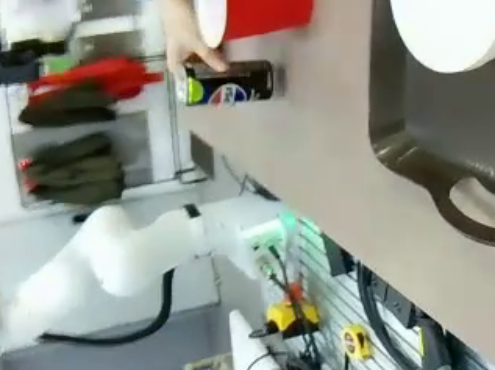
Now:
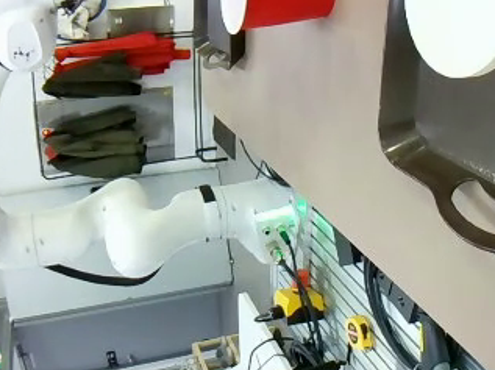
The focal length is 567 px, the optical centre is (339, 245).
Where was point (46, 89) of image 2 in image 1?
[21, 120]
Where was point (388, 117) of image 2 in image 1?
[377, 121]
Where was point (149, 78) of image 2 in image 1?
[123, 103]
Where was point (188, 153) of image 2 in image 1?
[167, 176]
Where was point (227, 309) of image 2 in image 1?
[216, 331]
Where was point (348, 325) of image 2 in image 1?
[345, 335]
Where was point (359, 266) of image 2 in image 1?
[352, 275]
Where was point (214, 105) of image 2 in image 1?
[192, 124]
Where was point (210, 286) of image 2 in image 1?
[197, 307]
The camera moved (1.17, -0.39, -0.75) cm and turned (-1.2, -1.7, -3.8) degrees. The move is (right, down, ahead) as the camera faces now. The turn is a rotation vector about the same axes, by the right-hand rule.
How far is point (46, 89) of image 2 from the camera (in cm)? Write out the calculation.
In image 1: (21, 120)
Lens distortion: too large to triangulate
Depth ≈ 361.0 cm
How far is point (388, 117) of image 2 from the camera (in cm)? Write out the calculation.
In image 1: (377, 121)
Lens distortion: small
Corrected for the turn = (377, 121) rotated by (1.2, 1.7, 3.8) degrees = (403, 112)
Disparity in x = 403 − 388 = 15 px
Pixels from centre = 403 − 339 = 64 px
Depth = (focal length × move right − pixels from centre × move ahead) / disparity = (567 × 1.17 − 64 × (-0.75)) / 15 = (663.39 − (-48)) / 15 = 711.39 / 15 = 47.4 cm
